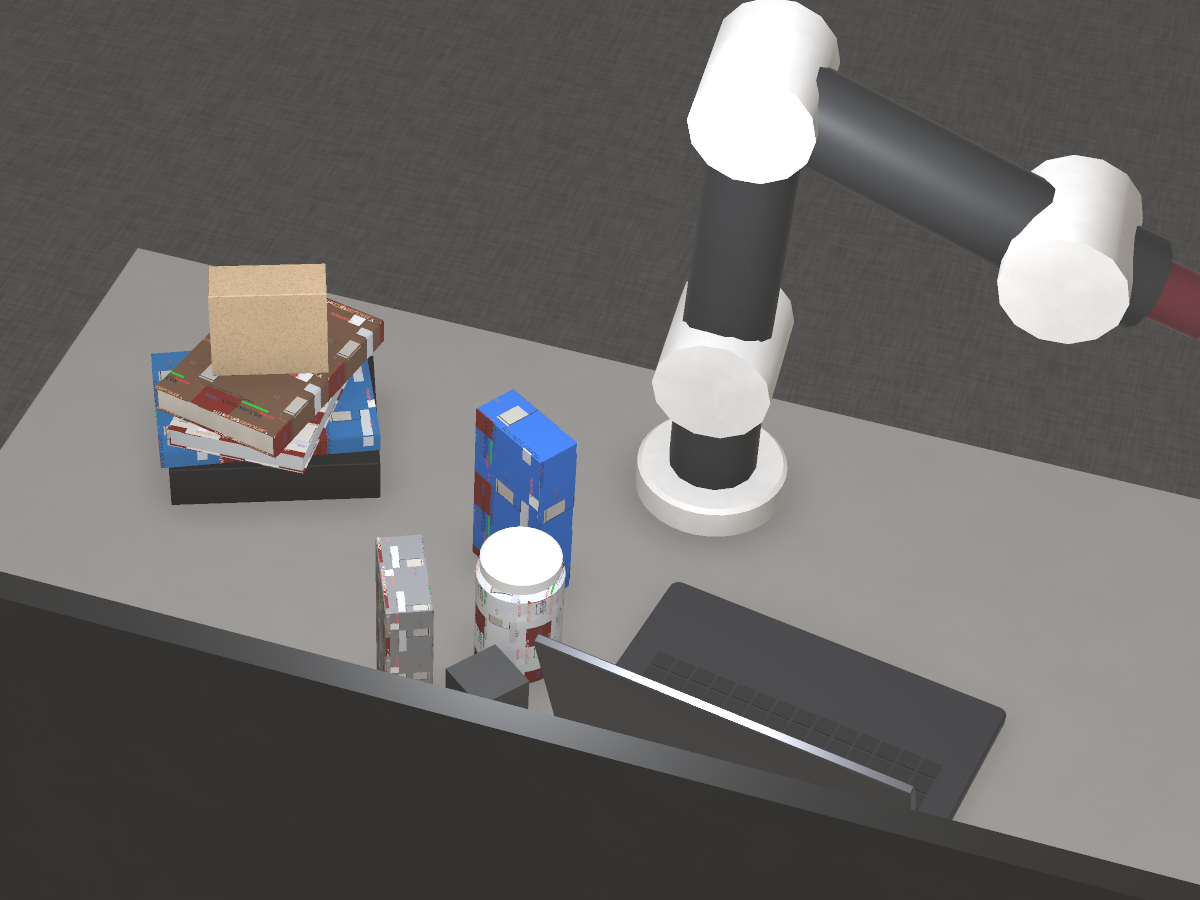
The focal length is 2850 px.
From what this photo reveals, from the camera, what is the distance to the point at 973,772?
7.780ft

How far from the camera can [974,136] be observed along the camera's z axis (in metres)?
4.340

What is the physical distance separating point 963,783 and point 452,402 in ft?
2.086

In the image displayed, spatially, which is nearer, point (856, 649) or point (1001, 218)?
point (1001, 218)

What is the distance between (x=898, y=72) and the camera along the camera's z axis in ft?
14.608

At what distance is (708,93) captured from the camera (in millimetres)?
2259

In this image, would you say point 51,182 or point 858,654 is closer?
point 858,654

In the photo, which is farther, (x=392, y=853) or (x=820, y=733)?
(x=820, y=733)

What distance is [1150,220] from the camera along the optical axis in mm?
4210

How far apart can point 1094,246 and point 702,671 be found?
0.506 meters

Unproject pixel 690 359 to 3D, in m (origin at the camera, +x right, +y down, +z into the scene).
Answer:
(0.078, -0.078, 2.449)

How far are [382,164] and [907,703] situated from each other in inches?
78.45

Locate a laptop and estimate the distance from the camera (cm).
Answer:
(782, 697), 242.2 cm

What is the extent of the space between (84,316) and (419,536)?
173.2cm

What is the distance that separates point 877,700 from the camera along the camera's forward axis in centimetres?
242.4

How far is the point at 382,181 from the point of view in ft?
13.746

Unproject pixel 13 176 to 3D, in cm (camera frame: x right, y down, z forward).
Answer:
(-85.4, -39.8, 415.7)

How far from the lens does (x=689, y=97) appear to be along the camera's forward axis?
14.364ft
